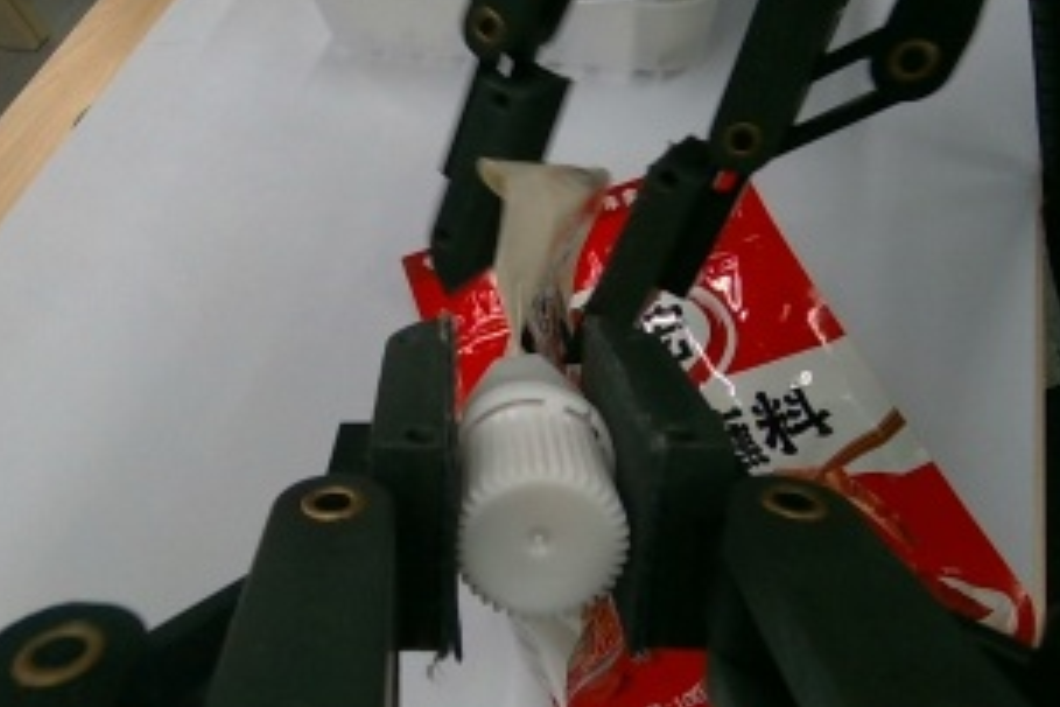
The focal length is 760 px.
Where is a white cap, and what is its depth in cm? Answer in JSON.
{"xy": [540, 505], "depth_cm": 8.0}
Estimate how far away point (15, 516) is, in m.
0.325
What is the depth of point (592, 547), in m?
0.081
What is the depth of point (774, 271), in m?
0.314
